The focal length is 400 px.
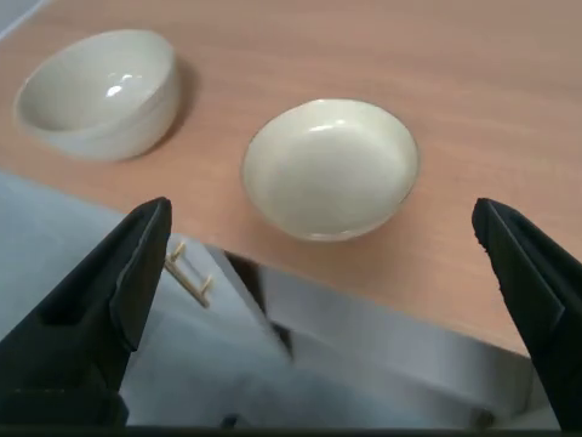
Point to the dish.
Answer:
[331, 166]

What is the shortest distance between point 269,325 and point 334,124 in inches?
16.09

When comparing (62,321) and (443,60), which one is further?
(443,60)

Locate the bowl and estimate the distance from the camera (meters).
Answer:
[98,92], 0.413 meters

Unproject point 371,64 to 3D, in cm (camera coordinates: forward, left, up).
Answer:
(41.8, -8.6, 16.3)

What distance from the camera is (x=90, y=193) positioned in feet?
1.172

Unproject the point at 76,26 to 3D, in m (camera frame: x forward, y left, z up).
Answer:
(0.564, 0.304, 0.274)

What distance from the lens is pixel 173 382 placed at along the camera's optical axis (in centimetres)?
101.8

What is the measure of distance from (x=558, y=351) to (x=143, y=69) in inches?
16.64

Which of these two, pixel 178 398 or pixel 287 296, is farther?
pixel 178 398

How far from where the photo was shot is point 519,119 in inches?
13.55

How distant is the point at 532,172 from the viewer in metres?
0.308

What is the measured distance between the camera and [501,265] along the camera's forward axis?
106mm

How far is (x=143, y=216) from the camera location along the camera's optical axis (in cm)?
10.7

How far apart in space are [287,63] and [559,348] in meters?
0.414

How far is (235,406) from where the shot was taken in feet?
3.161

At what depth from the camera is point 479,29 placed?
0.434 metres

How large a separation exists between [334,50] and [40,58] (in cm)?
38.4

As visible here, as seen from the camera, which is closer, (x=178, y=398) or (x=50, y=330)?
(x=50, y=330)
